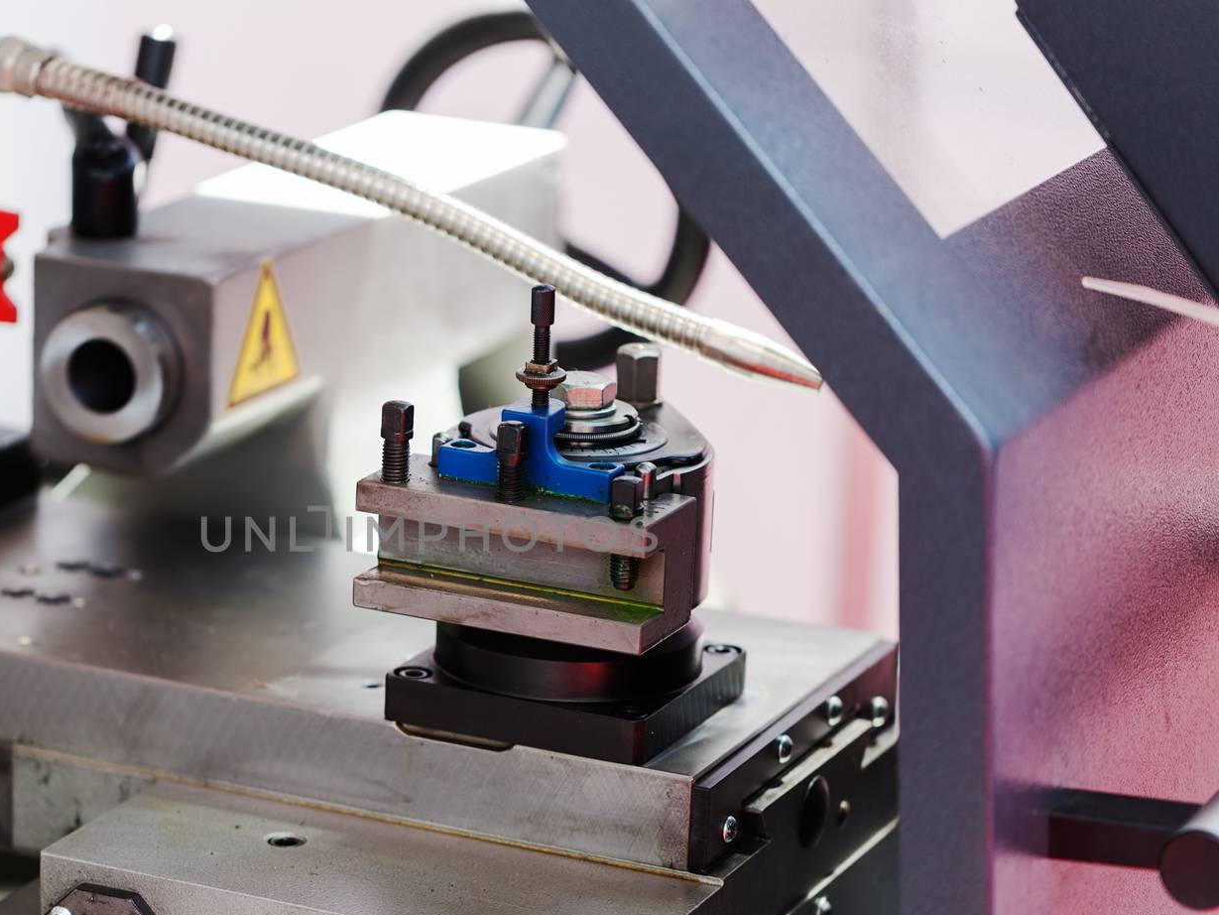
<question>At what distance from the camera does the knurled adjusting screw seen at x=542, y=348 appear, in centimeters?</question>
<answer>137.1 cm.</answer>
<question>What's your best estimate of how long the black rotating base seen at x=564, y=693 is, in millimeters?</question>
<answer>141 mm.</answer>
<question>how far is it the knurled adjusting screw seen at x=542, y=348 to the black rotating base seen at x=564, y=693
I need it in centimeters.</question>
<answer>14.2 cm.</answer>
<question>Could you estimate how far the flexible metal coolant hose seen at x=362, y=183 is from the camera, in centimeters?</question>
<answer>149.6 cm.</answer>
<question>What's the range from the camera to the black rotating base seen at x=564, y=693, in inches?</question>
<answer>55.4 in.</answer>
